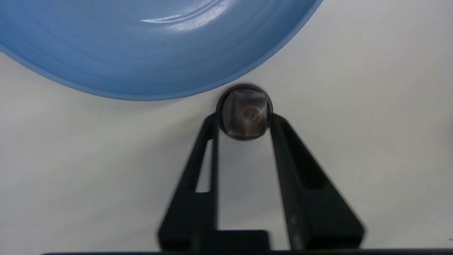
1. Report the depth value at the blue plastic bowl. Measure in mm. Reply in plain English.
The depth of the blue plastic bowl is 127 millimetres.
